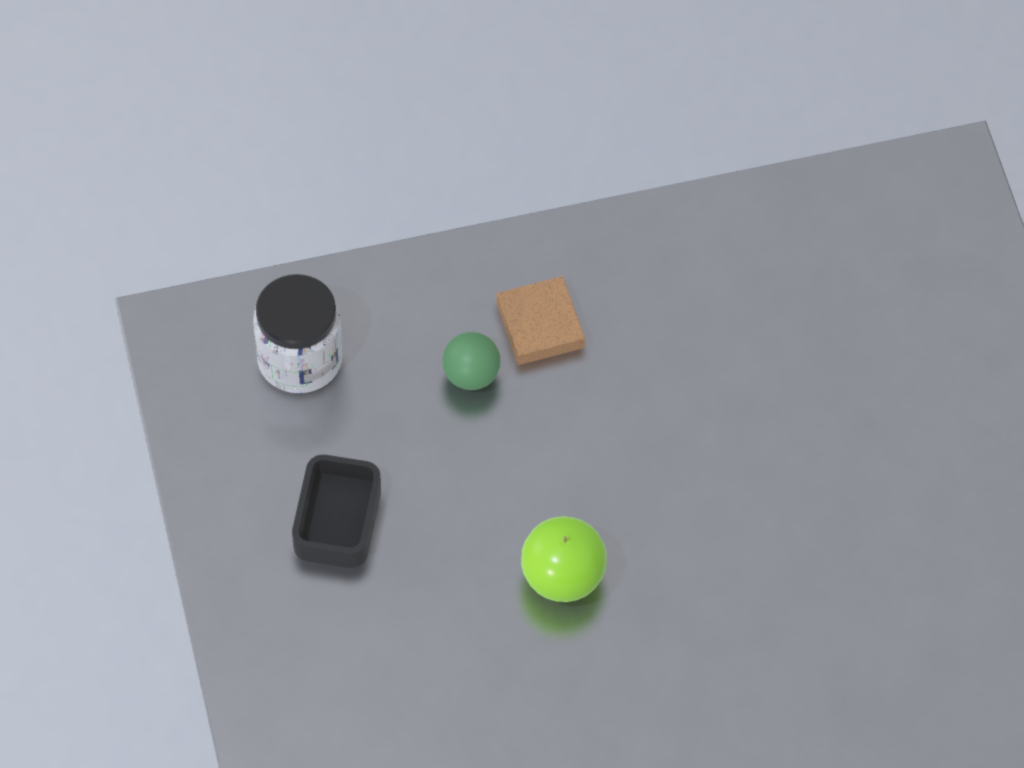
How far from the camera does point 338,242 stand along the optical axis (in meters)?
4.637

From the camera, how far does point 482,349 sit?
3.523m

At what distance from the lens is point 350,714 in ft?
11.147

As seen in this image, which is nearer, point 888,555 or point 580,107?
point 888,555

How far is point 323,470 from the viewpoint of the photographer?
350.9cm

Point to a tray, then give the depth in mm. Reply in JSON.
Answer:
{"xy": [336, 511], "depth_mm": 3496}

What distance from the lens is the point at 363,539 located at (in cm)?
345.0

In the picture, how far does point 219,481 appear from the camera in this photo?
3.513 metres

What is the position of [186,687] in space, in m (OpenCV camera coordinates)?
(-0.387, 0.361, 4.339)

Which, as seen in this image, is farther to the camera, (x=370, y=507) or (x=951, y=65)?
(x=951, y=65)

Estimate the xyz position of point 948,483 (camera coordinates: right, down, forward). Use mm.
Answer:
(421, 96, 3520)

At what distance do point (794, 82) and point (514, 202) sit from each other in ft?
1.344

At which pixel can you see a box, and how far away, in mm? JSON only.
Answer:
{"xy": [540, 320], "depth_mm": 3579}

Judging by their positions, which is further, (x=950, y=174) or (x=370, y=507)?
(x=950, y=174)

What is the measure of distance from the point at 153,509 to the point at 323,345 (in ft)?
3.318

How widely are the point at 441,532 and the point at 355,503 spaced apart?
0.088 m

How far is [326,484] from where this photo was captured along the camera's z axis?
3509 mm

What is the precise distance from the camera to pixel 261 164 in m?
4.692

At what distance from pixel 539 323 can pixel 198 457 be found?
0.358m
